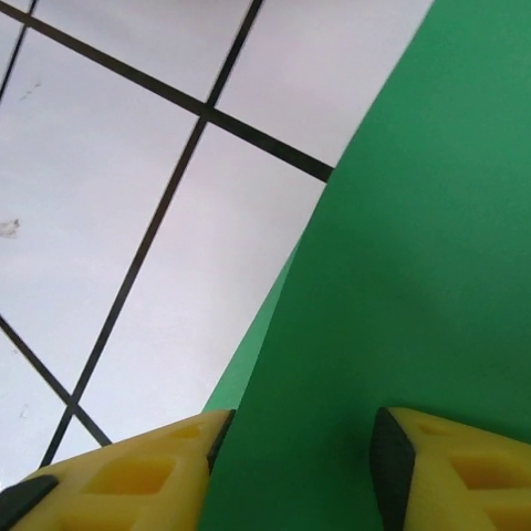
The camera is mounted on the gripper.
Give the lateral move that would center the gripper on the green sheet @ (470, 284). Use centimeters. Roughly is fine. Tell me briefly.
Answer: Should be 3 centimeters to the right.
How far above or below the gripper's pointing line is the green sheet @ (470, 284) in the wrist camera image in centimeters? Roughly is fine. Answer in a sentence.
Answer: Moving 3 centimeters up aligns it.
